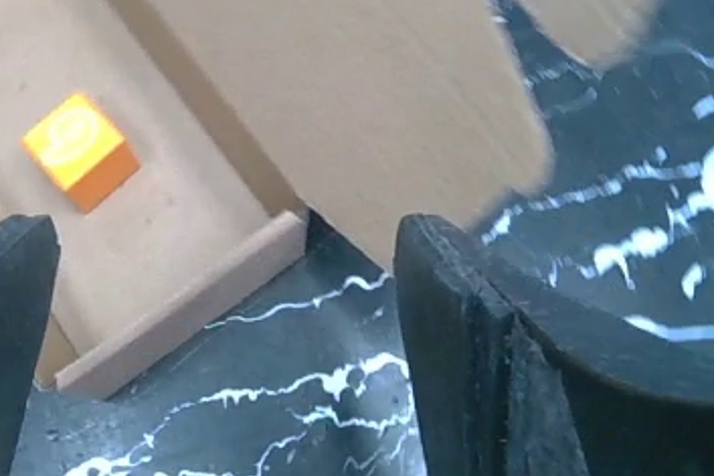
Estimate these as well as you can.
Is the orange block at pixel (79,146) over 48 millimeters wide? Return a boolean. False
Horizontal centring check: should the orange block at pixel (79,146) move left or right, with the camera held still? right
